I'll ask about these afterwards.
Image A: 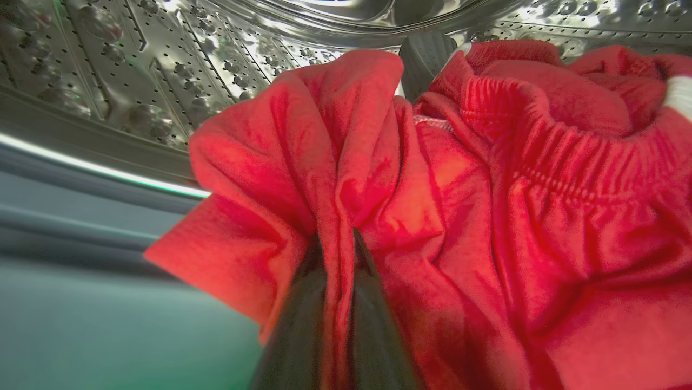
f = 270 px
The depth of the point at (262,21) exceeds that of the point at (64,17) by 0.120 m.
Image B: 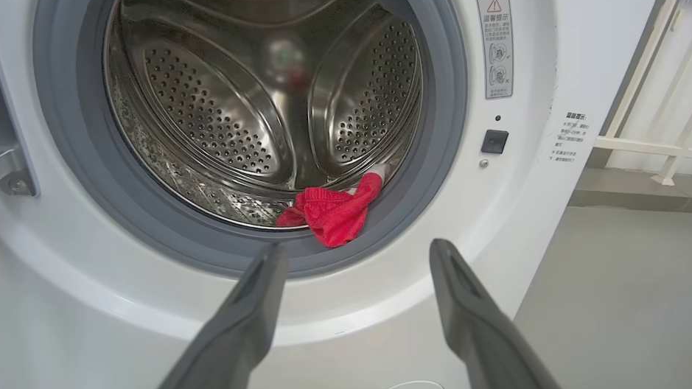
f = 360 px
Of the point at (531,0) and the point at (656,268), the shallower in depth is the point at (531,0).
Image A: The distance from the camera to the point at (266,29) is 0.308 m.
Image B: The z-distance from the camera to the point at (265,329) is 0.086 m.
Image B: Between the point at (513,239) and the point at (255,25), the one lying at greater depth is the point at (255,25).
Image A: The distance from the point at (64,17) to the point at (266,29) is 0.185 m.
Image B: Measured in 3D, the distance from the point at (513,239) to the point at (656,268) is 1.021 m.
